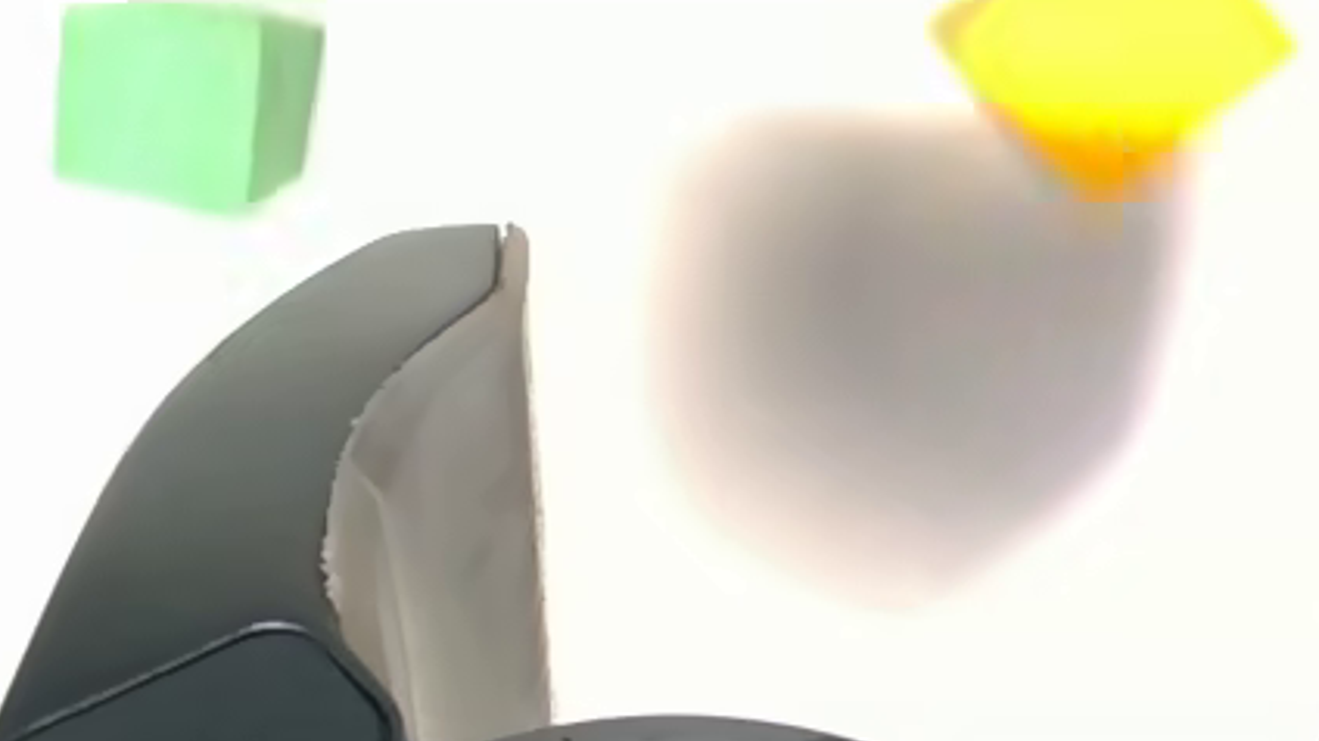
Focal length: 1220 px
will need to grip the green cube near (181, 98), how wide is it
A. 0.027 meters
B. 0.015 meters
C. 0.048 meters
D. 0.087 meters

C.

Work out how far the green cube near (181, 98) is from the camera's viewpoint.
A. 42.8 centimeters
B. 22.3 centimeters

B.

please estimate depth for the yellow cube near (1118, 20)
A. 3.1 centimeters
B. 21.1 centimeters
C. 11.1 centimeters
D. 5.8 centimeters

B.

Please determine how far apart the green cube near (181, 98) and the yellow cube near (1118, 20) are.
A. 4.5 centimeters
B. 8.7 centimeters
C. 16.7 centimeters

C.

